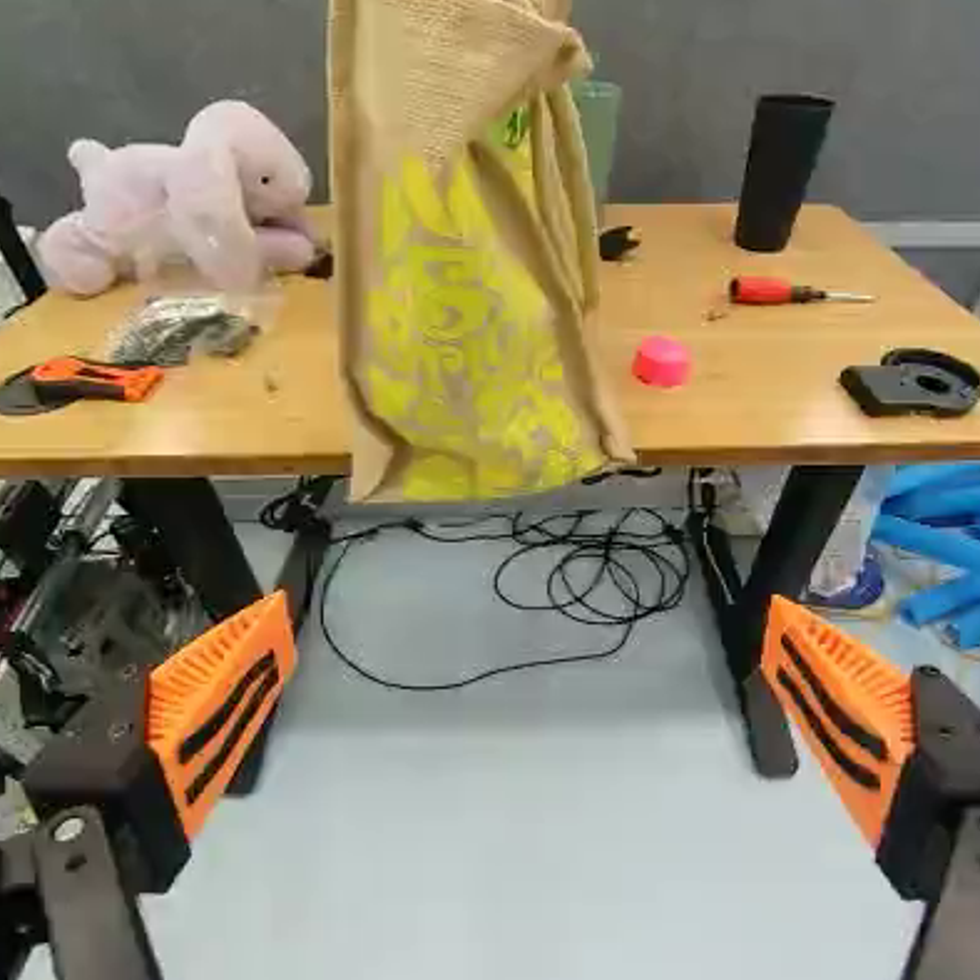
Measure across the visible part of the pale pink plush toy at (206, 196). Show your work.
True size ≈ 24.3 cm
Edge pixels: (82, 198), (306, 195)
Apparent size = √((306 − 82)² + (198 − 195)²) = 224 px
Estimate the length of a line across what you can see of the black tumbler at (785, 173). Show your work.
True size ≈ 7.6 cm
Edge pixels: (747, 164), (807, 179)
Apparent size = √((807 − 747)² + (179 − 164)²) = 62 px
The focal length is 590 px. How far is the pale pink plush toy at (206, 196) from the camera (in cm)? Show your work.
Depth = focal length × true size ÷ apparent size = 590 × 24.3 ÷ 224 = 64.0 cm
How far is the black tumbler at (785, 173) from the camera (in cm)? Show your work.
Depth = focal length × true size ÷ apparent size = 590 × 7.6 ÷ 62 = 72.3 cm
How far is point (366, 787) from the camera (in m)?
0.956
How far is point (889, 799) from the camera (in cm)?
11.8
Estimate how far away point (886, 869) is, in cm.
11.9
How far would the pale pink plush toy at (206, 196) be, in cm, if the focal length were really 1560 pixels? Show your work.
Depth = focal length × true size ÷ apparent size = 1560 × 24.3 ÷ 224 = 169.2 cm
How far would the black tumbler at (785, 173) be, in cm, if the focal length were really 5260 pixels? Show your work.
Depth = focal length × true size ÷ apparent size = 5260 × 7.6 ÷ 62 = 644.8 cm
